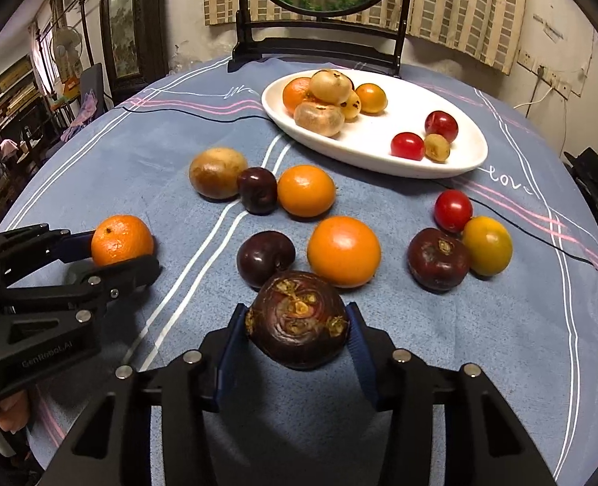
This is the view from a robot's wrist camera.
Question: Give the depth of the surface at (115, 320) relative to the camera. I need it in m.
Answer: 0.115 metres

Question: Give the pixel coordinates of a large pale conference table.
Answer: not in view

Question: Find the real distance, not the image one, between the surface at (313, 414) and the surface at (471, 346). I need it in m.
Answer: 0.098 metres

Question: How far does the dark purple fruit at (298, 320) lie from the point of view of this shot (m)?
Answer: 0.098 metres

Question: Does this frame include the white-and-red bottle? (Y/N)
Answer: N

